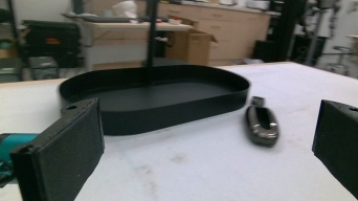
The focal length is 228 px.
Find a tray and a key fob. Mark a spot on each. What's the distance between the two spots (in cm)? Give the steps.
Tray: at (154, 96), depth ≈ 36.4 cm
Key fob: at (261, 122), depth ≈ 27.9 cm
Difference across the image ≈ 14.6 cm
Depth difference = 36.4 - 27.9 = 8.5 cm
Straight-line distance = sqrt(difference across the image^2 + depth difference^2) = sqrt(14.6^2 + 8.5^2) = 16.9 cm
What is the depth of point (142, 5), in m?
2.368
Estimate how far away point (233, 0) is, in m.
3.403
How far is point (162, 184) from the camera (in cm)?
18.9
